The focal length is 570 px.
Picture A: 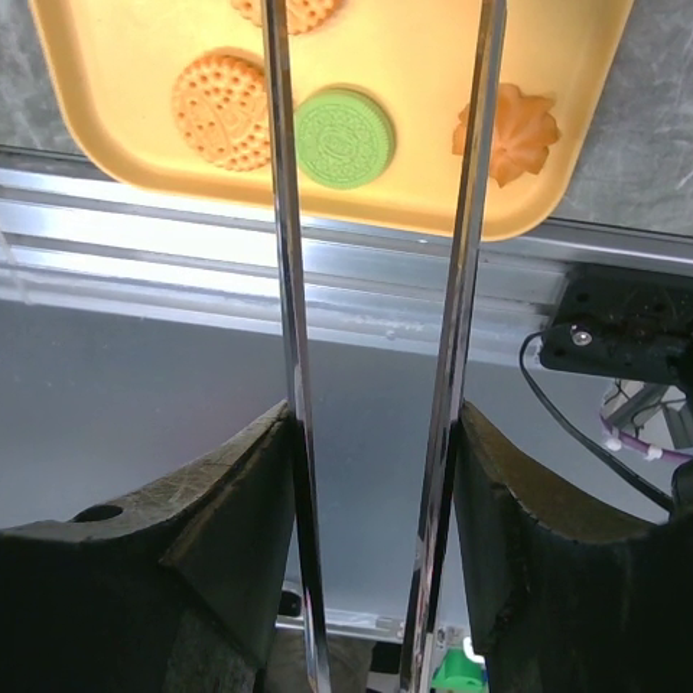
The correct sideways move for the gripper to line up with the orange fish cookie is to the left.
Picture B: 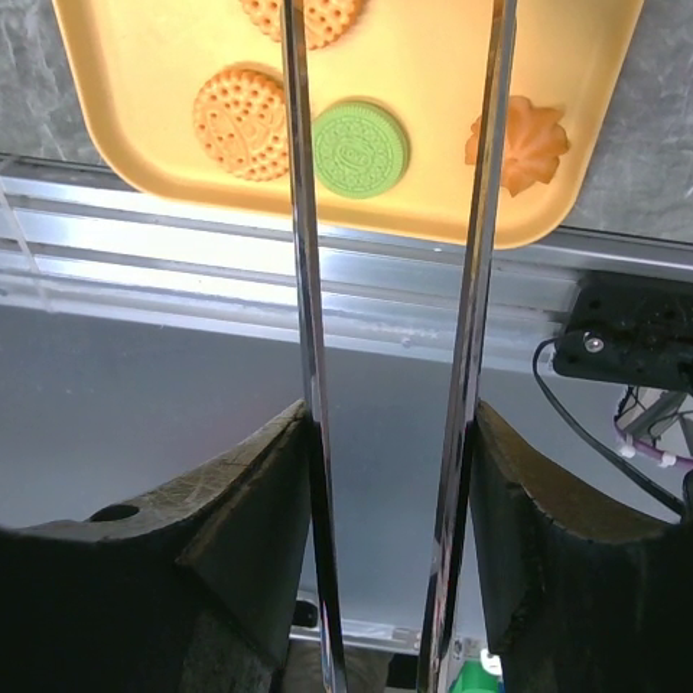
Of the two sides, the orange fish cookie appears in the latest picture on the left.
